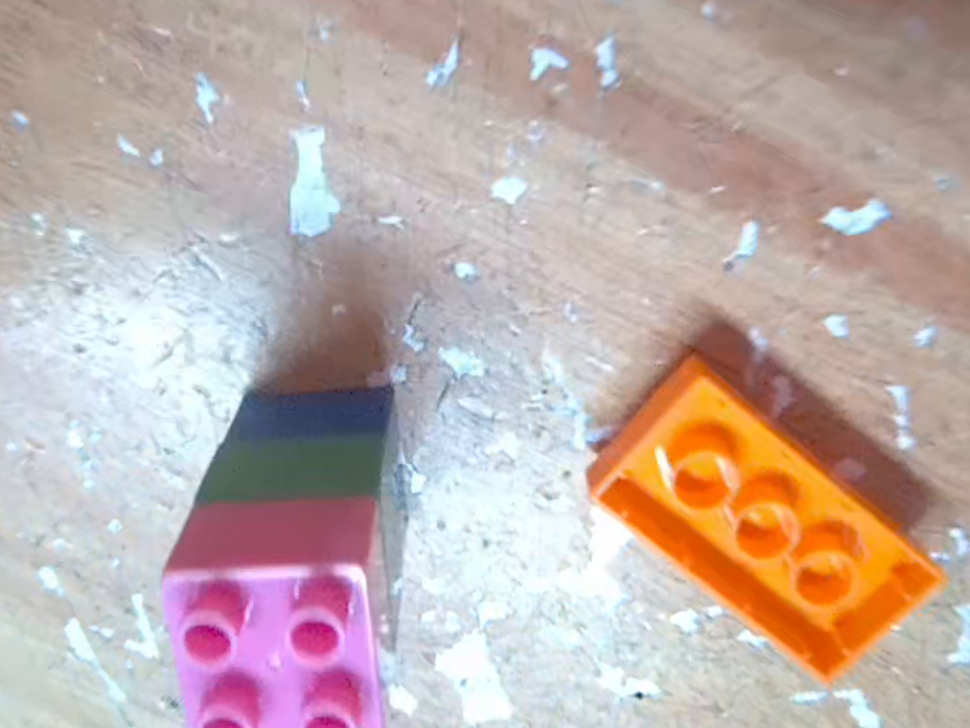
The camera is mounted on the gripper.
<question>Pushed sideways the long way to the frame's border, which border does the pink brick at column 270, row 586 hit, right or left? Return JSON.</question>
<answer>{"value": "right"}</answer>
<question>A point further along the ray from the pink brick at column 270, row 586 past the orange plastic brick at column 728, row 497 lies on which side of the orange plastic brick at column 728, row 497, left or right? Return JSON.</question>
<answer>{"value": "right"}</answer>
